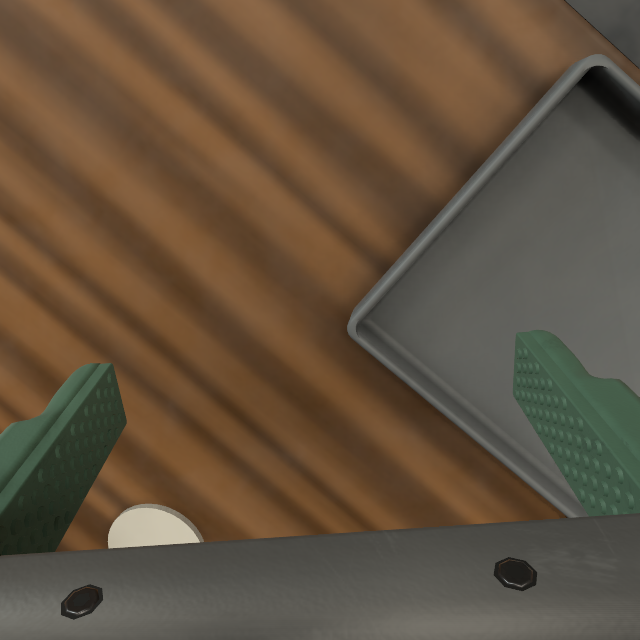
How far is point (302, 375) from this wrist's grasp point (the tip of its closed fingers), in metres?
0.28

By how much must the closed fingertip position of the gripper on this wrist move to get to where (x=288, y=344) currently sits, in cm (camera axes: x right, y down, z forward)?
(-2.2, 0.2, 27.2)

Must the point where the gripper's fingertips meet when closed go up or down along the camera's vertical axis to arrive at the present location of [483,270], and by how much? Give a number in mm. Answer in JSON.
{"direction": "up", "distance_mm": 50}

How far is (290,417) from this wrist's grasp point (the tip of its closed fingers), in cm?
29.7

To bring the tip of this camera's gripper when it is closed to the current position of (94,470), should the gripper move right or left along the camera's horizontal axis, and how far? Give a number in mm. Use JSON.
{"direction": "left", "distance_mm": 54}

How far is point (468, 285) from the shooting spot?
1.282 ft

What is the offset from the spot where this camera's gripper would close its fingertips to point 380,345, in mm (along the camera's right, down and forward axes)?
(43, 1, 235)

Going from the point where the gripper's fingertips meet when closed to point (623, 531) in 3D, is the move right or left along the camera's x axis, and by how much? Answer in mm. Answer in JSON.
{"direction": "right", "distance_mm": 39}

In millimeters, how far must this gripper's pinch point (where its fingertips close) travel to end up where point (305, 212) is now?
256

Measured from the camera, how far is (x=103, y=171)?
41.7cm

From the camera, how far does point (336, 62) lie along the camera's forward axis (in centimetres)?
36.9

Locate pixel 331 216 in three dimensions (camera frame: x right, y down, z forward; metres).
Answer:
(0.008, -0.072, 0.400)

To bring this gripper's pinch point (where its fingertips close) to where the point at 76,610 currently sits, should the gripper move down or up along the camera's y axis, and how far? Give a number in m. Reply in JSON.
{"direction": "down", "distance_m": 0.017}

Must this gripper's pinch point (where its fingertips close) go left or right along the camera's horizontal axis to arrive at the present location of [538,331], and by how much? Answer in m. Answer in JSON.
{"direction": "right", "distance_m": 0.060}

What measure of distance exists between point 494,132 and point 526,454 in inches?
8.95

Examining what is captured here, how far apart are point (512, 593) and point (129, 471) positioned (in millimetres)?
480

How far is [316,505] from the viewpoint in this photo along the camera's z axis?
0.47 metres

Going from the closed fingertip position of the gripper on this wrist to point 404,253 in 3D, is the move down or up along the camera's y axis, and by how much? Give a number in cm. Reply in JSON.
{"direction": "up", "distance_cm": 6.1}

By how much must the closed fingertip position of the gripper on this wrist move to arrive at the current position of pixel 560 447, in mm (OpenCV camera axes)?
(56, 12, -32)

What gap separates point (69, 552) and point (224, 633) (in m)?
0.03
